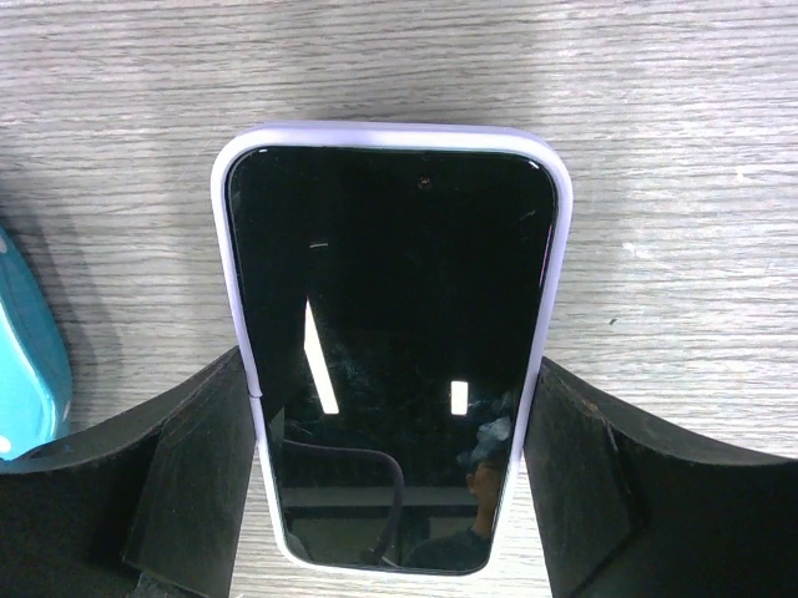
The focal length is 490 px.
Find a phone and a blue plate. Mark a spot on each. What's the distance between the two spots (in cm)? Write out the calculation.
Phone: pixel (392, 252), depth ≈ 10.6 cm
Blue plate: pixel (34, 364), depth ≈ 14.1 cm
Difference in the image plane ≈ 10.9 cm
Depth difference = 14.1 - 10.6 = 3.5 cm
Straight-line distance = √(difference in the image plane² + depth difference²) = √(10.9² + 3.5²) = 11.4 cm
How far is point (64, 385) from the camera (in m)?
0.15
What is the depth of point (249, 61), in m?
0.13
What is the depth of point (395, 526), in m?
0.14
